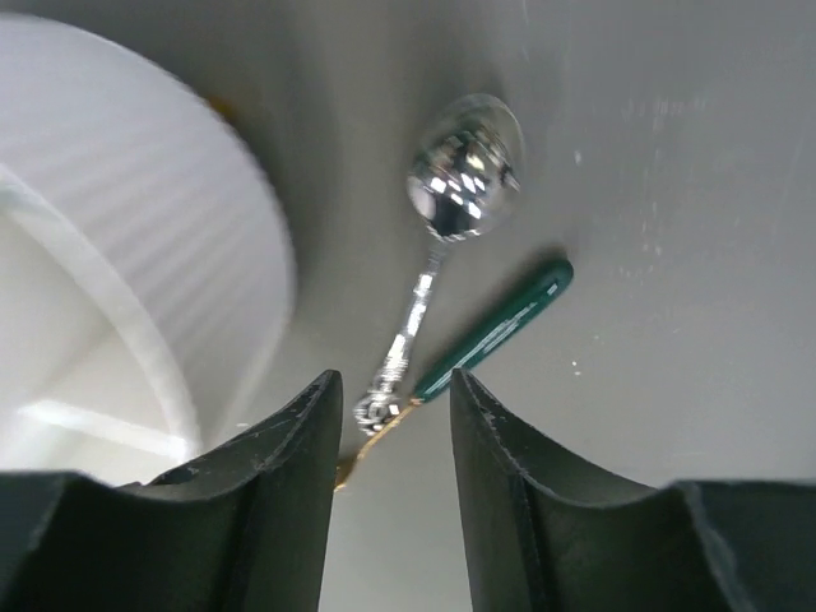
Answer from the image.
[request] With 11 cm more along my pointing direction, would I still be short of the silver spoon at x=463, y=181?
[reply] no
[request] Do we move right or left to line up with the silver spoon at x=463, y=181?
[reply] right
